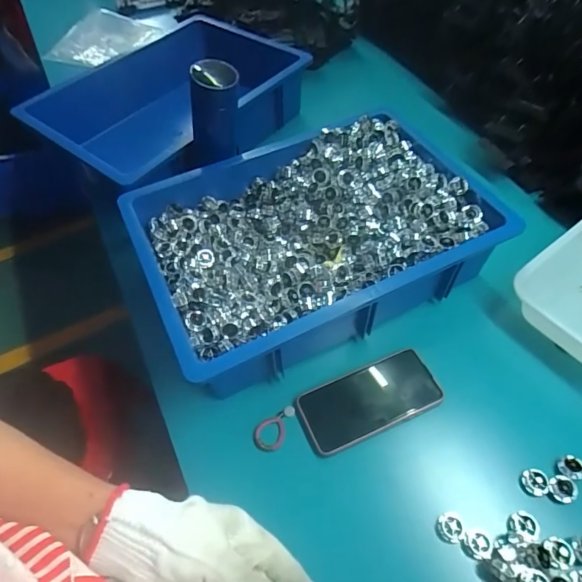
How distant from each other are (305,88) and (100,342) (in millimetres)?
965

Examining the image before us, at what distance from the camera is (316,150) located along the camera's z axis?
2.263ft

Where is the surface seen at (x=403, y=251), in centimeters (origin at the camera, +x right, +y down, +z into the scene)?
(14.9, -5.2, 56.6)

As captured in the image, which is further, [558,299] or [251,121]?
[251,121]

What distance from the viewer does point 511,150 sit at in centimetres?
80.8

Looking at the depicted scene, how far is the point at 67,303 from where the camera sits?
1.92 metres

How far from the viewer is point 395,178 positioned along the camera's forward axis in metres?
0.64

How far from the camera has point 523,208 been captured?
764mm

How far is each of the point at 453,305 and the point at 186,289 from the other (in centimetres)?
38.7

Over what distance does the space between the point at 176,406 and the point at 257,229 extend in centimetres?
28.6

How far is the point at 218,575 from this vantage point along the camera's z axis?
28.8cm

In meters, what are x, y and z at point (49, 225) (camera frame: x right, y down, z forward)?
(-1.012, -0.276, 1.792)

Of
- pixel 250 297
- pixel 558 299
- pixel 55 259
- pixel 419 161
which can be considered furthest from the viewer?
pixel 55 259

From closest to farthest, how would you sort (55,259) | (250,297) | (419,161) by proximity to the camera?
(250,297) → (419,161) → (55,259)

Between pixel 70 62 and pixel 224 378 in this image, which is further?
pixel 70 62

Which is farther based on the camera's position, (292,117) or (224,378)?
(292,117)

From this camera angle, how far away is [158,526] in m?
0.29

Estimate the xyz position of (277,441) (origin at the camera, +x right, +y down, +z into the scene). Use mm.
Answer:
(-16, 178, 506)

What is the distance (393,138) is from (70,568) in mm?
677

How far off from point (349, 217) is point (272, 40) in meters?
0.62

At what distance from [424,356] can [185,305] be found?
336mm

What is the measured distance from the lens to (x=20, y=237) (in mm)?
1913

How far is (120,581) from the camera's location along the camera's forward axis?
30.6 cm
